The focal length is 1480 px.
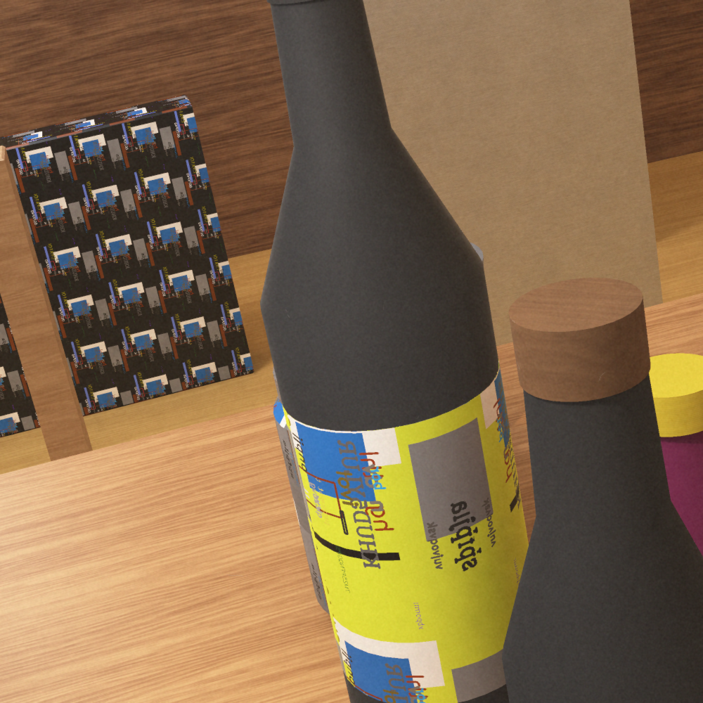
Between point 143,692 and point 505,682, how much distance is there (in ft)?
0.59

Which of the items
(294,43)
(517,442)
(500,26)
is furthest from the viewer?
(500,26)

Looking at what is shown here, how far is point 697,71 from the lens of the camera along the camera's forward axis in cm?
399.0

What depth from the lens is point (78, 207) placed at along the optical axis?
3034 mm

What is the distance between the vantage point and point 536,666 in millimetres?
351

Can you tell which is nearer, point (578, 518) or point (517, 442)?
point (578, 518)

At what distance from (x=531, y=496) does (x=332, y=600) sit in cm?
21.5

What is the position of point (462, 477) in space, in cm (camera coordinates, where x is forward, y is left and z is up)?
(48.8, -3.7, -4.2)

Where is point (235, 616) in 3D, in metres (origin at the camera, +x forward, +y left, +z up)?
(0.669, 0.053, -0.120)

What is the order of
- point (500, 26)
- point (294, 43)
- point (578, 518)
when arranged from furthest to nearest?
1. point (500, 26)
2. point (294, 43)
3. point (578, 518)

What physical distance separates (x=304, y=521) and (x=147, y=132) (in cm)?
246.4

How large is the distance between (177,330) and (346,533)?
2.70m

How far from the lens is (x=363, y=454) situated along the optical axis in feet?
1.57

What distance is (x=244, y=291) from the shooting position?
3.73 metres

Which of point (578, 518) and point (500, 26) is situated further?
point (500, 26)

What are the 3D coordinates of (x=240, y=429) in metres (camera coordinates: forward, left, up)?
(0.848, 0.064, -0.045)

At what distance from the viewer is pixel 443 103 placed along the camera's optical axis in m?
2.10

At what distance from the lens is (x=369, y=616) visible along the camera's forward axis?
1.674ft

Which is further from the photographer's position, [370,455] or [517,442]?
[517,442]

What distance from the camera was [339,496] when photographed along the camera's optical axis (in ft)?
1.62

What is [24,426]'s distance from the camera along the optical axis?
3179 mm

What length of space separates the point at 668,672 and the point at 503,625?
0.18m

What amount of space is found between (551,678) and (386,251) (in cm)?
16.1
